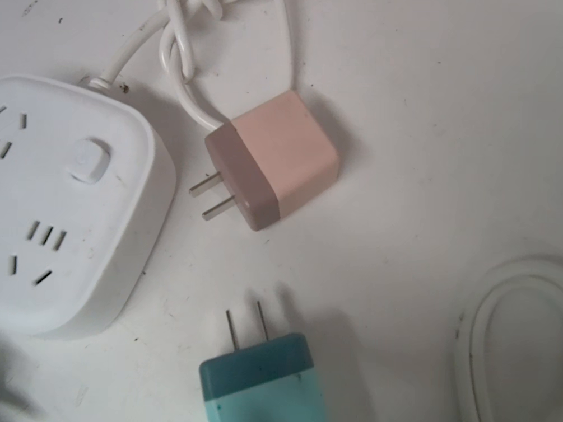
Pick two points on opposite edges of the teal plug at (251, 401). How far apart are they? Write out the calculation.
Real size ~ 4.1 cm
Endpoints: (206, 412), (319, 385)
Size in the image = sqrt((319 - 206)**2 + (412 - 385)**2) = 116 px
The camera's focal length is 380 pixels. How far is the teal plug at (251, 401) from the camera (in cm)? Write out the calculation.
Distance = focal length * real size / size in the image = 380 * 4.1 / 116 = 13.4 cm
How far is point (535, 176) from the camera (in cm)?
17.4
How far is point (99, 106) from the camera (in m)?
0.162
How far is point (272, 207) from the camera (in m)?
0.157
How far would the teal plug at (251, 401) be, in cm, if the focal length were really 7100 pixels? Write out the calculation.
Distance = focal length * real size / size in the image = 7100 * 4.1 / 116 = 250.9 cm
